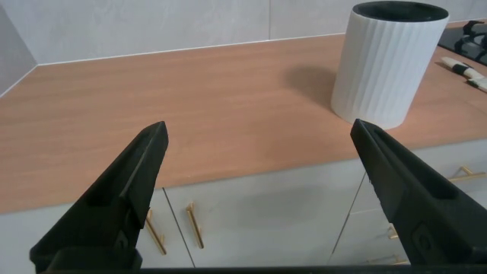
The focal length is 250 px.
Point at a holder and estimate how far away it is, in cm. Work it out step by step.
Pixel: (386, 62)
Edges: (342, 52), (424, 70)
Span in the image = √((424 - 342)² + (70 - 52)²) = 84 px
True span ≈ 13.7 cm
Depth = focal length × true span / span in the image = 250 × 13.7 / 84 = 40.8 cm
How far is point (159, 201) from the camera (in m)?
0.405
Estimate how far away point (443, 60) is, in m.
0.672
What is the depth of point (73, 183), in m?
0.393
